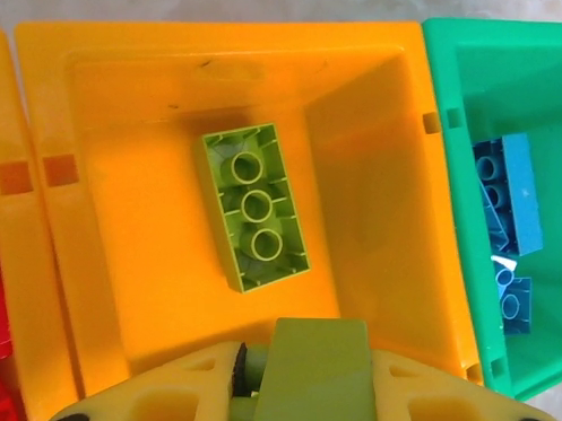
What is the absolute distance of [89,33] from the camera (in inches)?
4.21

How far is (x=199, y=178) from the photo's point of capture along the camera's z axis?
19.2cm

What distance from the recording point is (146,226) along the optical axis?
0.184 metres

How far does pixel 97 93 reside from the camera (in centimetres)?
13.3

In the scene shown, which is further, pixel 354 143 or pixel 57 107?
pixel 354 143

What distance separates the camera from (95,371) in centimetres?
10.6

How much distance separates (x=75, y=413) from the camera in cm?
6.5

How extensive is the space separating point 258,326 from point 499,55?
0.153 meters

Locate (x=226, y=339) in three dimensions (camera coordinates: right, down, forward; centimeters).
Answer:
(-2.3, 5.6, 19.5)

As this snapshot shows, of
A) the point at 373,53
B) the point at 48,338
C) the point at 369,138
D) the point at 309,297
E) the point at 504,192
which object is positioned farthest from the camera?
the point at 504,192

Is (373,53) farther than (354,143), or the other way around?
(354,143)

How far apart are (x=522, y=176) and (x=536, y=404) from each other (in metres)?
0.154

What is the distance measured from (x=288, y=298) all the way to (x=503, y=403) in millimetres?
145

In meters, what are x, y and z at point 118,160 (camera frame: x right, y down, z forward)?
(-0.065, -0.020, 0.180)

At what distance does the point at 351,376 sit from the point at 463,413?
0.060 feet

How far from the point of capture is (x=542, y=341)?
234mm

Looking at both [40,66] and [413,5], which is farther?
[413,5]

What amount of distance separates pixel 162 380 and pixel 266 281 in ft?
0.345

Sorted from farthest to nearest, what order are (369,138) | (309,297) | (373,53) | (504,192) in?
(504,192)
(309,297)
(369,138)
(373,53)

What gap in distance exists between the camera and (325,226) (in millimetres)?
215

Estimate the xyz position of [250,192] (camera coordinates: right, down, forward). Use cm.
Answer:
(-1.2, -0.7, 17.9)

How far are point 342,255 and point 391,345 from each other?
0.046m

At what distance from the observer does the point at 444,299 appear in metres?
0.150
